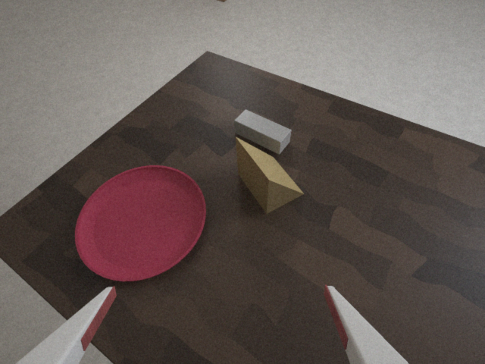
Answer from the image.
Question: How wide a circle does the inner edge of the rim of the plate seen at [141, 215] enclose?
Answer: Approx. 20.0 centimeters

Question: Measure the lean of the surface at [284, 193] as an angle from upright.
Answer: Approx. 0 deg

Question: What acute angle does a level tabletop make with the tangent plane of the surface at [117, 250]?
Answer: Approx. 0 deg

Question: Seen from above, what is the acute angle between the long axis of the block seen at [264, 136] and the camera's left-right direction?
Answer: Approx. 35 deg

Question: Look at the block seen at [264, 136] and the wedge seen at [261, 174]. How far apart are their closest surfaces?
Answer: Approx. 1.1 centimeters

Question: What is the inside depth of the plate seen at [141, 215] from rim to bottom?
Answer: Approx. 1.3 centimeters

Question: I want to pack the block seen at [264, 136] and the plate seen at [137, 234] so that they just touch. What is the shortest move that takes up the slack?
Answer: Approx. 14.2 centimeters

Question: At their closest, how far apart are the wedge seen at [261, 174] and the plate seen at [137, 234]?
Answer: Approx. 7.6 centimeters

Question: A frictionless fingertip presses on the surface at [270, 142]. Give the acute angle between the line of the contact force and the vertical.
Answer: Approx. 89 deg

